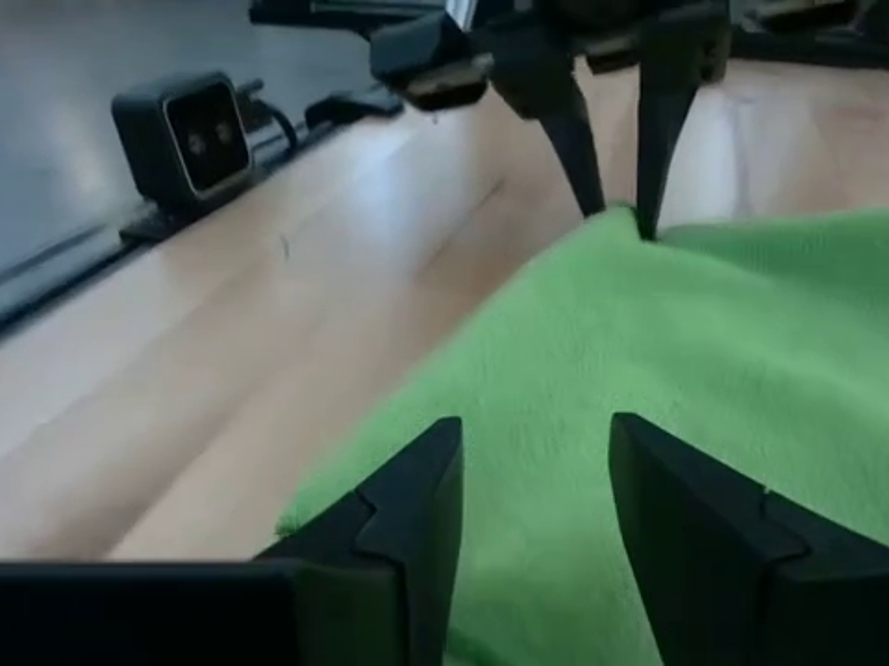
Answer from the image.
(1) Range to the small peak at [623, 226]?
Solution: 22.7 cm
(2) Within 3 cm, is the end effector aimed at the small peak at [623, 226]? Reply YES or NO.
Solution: NO
